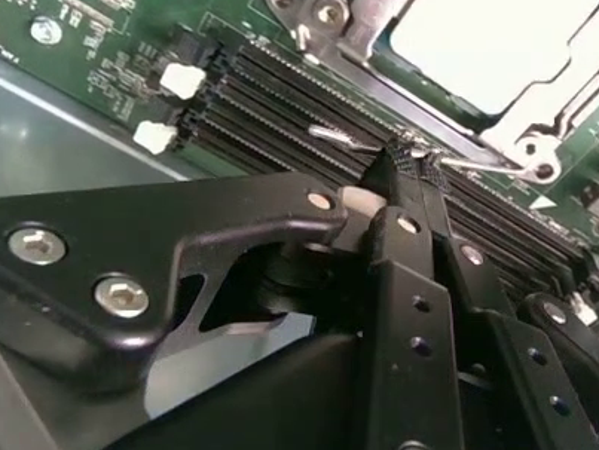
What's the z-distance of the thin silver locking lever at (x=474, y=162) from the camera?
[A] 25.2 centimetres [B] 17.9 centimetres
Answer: B
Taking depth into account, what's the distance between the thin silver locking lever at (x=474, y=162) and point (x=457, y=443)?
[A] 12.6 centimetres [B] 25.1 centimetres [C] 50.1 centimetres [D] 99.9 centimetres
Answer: A
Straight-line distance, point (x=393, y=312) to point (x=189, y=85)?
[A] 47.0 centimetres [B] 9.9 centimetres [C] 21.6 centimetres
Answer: B
